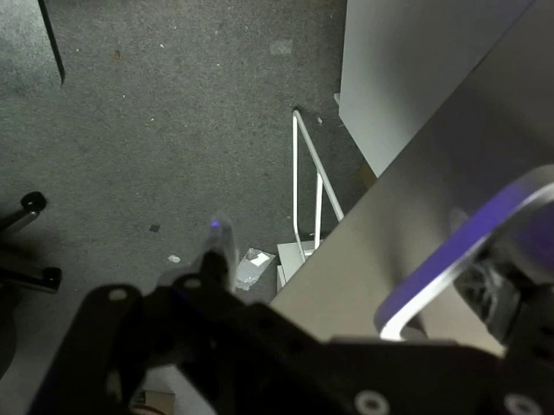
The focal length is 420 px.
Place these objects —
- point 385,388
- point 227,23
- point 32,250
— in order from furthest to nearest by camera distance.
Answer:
point 32,250 → point 227,23 → point 385,388

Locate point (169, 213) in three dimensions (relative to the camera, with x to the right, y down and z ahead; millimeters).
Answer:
(-377, 21, 1463)

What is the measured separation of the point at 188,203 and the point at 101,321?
1.382m

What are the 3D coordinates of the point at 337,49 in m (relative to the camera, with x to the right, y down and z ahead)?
(0.164, -0.429, 1.153)

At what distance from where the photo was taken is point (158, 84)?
112.7 cm

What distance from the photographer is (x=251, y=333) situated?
0.288 feet

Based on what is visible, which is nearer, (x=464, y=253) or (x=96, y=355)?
(x=96, y=355)

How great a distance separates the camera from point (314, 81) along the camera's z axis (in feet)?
3.963

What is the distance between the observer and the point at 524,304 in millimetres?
126

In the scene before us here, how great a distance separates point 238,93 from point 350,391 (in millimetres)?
1178

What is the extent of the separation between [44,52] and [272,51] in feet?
2.708

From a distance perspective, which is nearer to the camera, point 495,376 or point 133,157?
point 495,376

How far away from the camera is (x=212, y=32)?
3.473ft

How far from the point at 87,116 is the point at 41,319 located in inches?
39.69

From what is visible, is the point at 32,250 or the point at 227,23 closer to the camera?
the point at 227,23

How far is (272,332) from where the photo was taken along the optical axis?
0.292ft

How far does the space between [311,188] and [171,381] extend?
1528mm

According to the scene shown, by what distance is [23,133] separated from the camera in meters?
1.156

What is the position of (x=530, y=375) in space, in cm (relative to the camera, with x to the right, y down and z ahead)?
(4.5, 3.0, 7.8)

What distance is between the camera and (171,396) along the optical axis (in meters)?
2.448

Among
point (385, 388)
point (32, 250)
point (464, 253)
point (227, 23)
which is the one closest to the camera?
point (385, 388)

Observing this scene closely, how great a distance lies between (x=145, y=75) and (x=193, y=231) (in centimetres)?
62.5

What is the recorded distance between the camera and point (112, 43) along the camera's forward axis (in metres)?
1.034
